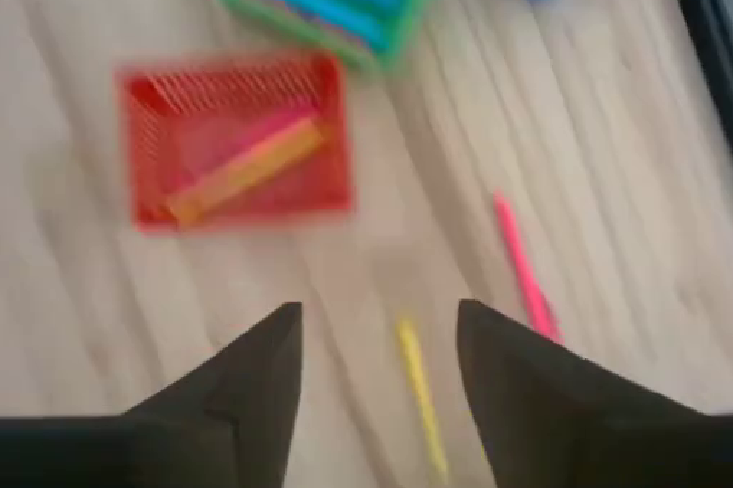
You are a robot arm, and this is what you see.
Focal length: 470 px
Tell me the along-axis distance from the gripper's tips to the yellow marker @ (405,326). Reply in plain English.
The forward offset of the yellow marker @ (405,326) from the gripper's fingertips along the gripper's pointing direction is 0.241 meters.
Need the left-right offset of the red basket @ (193,105) wrt the fingertips. Reply in plain English.
In the left-right direction, the red basket @ (193,105) is displaced from the claw by 0.122 meters to the left.
How far should the end effector advance along its axis to be level with the green basket @ (405,22)? Reply in plain English.
Projected onto the approach axis, the distance from the fingertips to the green basket @ (405,22) comes to 0.285 meters.
What is the lateral distance, with direction, from the gripper tips to the yellow marker @ (405,326)? Reply in plain English.
To be in line with the yellow marker @ (405,326), the fingertips should slide 0.044 meters to the right.
Shift the hand to face the green basket @ (405,22): how much over and up or down? Reply in plain English.
The end effector points straight at the green basket @ (405,22) after shifting 0.039 meters to the right and 0.086 meters up.
